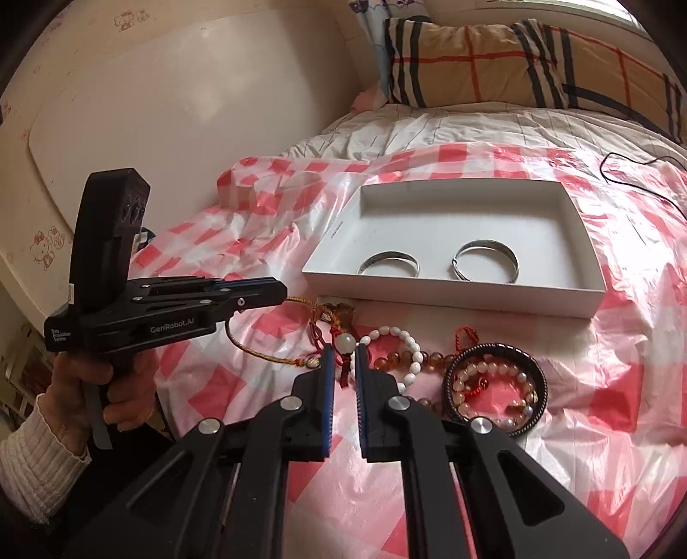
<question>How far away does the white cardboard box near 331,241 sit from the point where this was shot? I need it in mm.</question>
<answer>~313 mm.</answer>
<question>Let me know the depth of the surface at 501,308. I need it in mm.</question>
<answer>~191 mm.</answer>
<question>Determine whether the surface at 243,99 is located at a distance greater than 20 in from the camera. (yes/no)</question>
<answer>Yes.</answer>
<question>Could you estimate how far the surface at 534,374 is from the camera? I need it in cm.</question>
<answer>~14 cm.</answer>
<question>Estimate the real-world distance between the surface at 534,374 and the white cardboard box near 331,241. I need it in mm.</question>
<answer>~254 mm.</answer>
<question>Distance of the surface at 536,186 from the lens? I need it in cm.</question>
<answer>~25 cm.</answer>
